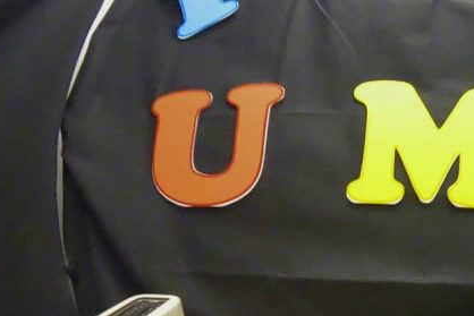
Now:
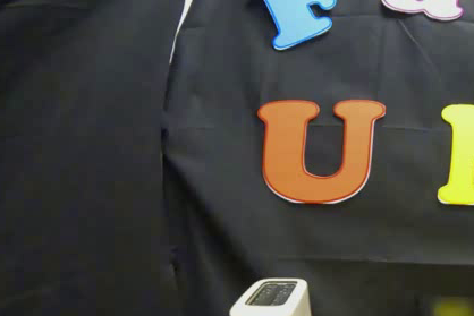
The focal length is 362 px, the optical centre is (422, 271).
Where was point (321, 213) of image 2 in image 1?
[213, 218]
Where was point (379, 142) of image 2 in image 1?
[275, 130]
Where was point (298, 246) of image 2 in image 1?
[188, 257]
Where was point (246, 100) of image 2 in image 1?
[144, 95]
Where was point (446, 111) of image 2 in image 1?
[359, 89]
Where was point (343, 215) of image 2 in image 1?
[237, 221]
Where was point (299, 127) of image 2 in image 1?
[191, 119]
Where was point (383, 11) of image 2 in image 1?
out of view
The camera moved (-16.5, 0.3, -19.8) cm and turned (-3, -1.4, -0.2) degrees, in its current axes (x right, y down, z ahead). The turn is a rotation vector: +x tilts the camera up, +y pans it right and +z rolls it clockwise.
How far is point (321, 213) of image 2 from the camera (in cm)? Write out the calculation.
Match in image 1: (213, 218)
Lens distortion: too large to triangulate
Depth: about 82.4 cm
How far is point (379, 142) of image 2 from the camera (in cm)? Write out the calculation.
Match in image 1: (275, 130)
Lens distortion: too large to triangulate
Depth: about 80.0 cm
